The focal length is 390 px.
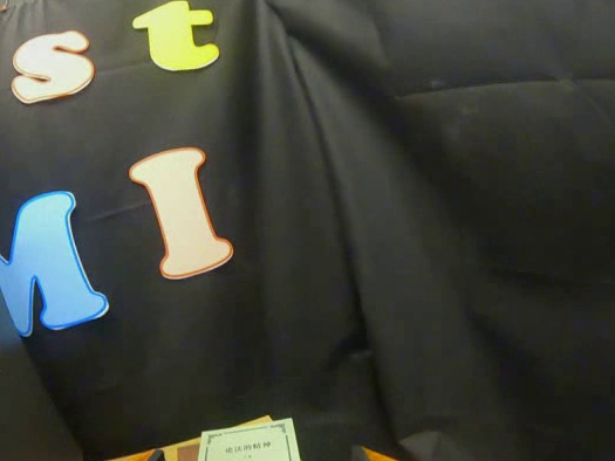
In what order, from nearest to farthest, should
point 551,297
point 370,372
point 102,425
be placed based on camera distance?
point 551,297 < point 102,425 < point 370,372

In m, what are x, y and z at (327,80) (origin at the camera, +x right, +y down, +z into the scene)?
(0.060, -0.429, 0.868)

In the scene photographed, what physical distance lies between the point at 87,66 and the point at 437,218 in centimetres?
88.7

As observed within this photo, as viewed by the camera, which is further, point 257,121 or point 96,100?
point 257,121

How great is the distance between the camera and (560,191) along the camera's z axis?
492mm

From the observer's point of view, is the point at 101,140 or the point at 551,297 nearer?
the point at 551,297

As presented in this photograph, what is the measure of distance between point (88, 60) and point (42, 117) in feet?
0.703

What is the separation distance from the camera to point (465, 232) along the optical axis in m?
0.656

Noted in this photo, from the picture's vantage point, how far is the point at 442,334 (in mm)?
673

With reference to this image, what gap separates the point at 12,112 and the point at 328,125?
0.721m

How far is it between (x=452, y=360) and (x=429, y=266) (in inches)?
8.48

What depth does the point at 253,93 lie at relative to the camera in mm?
903

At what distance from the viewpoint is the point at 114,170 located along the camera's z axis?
0.732m

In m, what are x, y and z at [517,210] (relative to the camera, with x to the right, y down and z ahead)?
(0.353, -0.056, 0.563)

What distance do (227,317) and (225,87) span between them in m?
0.651

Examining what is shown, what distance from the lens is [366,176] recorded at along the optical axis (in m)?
0.789

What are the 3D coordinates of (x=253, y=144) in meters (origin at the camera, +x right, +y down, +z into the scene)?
(-0.124, -0.242, 0.889)

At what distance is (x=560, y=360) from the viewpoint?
477 millimetres

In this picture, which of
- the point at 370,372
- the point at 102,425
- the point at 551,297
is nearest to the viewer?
the point at 551,297

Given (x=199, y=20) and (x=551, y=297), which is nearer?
(x=551, y=297)

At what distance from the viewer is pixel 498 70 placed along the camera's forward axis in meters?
0.562

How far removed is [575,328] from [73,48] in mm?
1236

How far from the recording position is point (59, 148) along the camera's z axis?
66.9 cm
